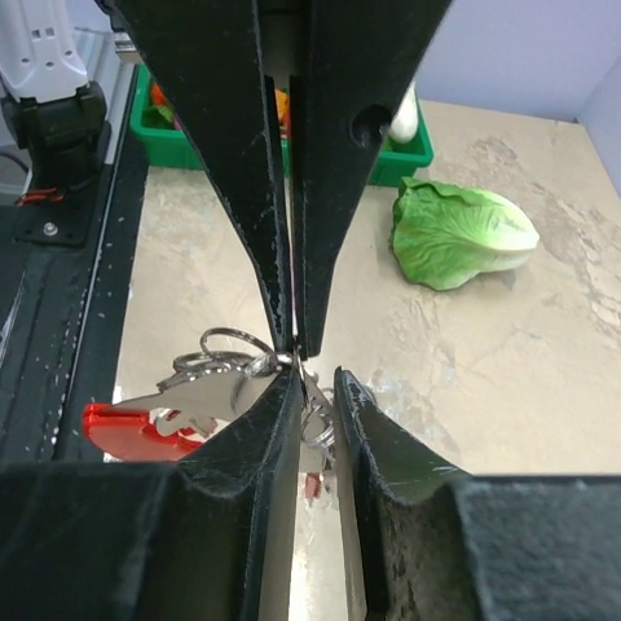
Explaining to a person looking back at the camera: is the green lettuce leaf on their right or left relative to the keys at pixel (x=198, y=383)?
left
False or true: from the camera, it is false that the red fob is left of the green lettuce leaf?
false
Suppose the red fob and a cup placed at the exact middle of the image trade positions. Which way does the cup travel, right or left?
left
